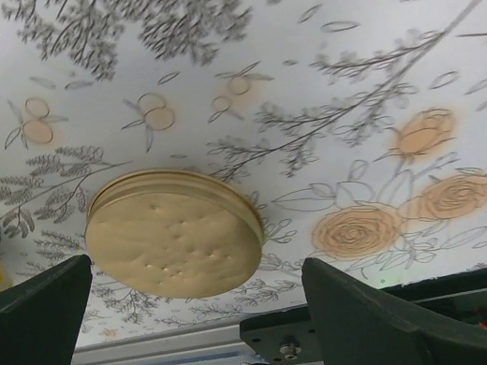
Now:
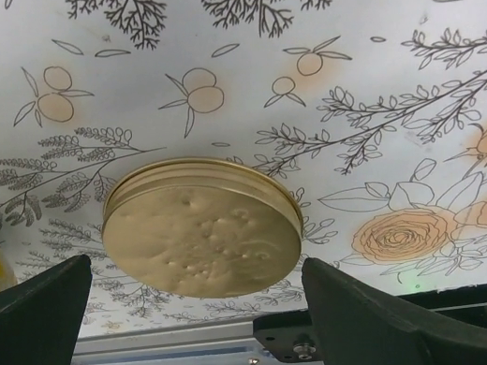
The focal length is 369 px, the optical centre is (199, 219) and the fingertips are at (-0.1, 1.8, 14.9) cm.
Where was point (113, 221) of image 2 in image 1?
[92, 228]
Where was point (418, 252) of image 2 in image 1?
[374, 247]
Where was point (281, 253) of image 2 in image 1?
[244, 252]
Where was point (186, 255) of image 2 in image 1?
[161, 257]
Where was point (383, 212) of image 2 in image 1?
[332, 211]
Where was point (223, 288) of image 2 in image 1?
[199, 288]
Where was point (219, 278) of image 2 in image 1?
[194, 278]
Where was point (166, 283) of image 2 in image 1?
[148, 285]
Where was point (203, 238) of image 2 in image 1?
[173, 241]
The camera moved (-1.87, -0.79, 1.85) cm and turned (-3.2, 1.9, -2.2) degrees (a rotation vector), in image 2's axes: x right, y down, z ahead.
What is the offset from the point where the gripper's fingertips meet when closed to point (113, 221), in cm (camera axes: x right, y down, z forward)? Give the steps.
Match in image 1: (92, 228)
Lens distortion: small
Without the rotation = (92, 228) rotated by (3.2, -1.9, 2.2) degrees = (79, 203)
Shift in x = 79 - 113 = -34 px
Pixels from centre = 79 - 199 = -120 px
Depth = (focal length × move right - pixels from centre × move ahead) / shift = (369 × (-1.87) - (-120) × 1.85) / (-34) = (-690.03 - (-222)) / (-34) = -468.03 / (-34) = 13.8 cm
Right of the camera = (x - centre x) × depth / focal length = (113 - 199) × 13.8 / 369 = -3.2 cm
Down from the camera = (y - centre y) × depth / focal length = (221 - 219) × 13.8 / 369 = 0.1 cm
Offset = (right, down, depth) - fingertips = (-3.2, 0.1, 13.8) - (-0.1, 1.8, 14.9) = (-3.1, -1.7, -1.1) cm
Is that point where the fingertips would close? no
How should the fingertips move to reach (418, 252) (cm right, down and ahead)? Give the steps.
Match in image 1: (374, 247)
Lens distortion: small
Without the rotation = (374, 247) rotated by (3.2, -1.9, 2.2) degrees = (358, 232)
Shift in x = 358 - 418 = -60 px
Pixels from centre = 358 - 199 = 159 px
Depth = (focal length × move right - pixels from centre × move ahead) / shift = (369 × (-1.87) - 159 × 1.85) / (-60) = (-690.03 - 294.15) / (-60) = -984.18 / (-60) = 16.4 cm
Right of the camera = (x - centre x) × depth / focal length = (418 - 199) × 16.4 / 369 = 9.7 cm
Down from the camera = (y - centre y) × depth / focal length = (252 - 219) × 16.4 / 369 = 1.5 cm
Offset = (right, down, depth) - fingertips = (9.7, 1.5, 16.4) - (-0.1, 1.8, 14.9) = (9.8, -0.3, 1.5) cm
Is that point where the fingertips would close? no
